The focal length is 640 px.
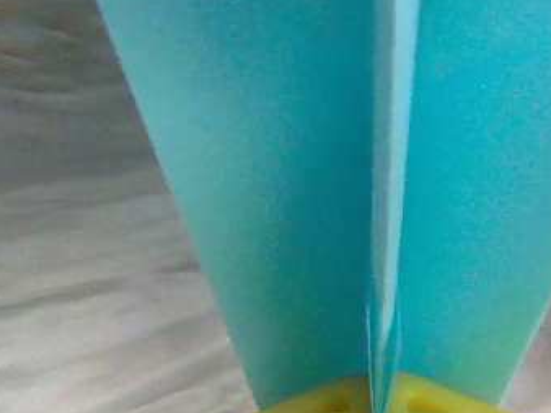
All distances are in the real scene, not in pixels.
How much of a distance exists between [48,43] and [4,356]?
0.180 ft

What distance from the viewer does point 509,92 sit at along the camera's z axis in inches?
2.61

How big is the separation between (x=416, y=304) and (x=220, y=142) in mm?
33

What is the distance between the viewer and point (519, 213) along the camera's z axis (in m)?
0.073

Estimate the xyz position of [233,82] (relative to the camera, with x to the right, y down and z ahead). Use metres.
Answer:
(-0.005, -0.016, 0.081)

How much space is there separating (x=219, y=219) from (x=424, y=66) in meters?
0.038

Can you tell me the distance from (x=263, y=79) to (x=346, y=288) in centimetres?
2.9

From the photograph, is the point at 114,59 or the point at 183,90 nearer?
the point at 183,90

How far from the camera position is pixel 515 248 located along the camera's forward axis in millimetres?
75

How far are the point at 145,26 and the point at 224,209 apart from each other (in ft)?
0.085

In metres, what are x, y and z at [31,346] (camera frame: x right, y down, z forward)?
(-0.043, 0.025, 0.122)

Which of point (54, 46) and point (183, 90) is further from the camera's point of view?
point (54, 46)

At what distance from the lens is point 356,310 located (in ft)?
0.281

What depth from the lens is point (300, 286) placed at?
9.0 cm

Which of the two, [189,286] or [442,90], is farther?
[189,286]

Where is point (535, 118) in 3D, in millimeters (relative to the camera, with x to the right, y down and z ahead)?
(29, -10, 67)

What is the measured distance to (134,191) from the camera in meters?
0.124

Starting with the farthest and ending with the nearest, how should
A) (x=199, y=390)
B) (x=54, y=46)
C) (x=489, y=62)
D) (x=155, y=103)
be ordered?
1. (x=199, y=390)
2. (x=54, y=46)
3. (x=155, y=103)
4. (x=489, y=62)

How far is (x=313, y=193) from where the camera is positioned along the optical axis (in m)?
0.083

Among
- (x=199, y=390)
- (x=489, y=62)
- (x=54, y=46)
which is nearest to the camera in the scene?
(x=489, y=62)

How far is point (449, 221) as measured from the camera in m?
0.075

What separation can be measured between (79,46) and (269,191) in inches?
2.00

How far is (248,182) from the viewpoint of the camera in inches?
3.41
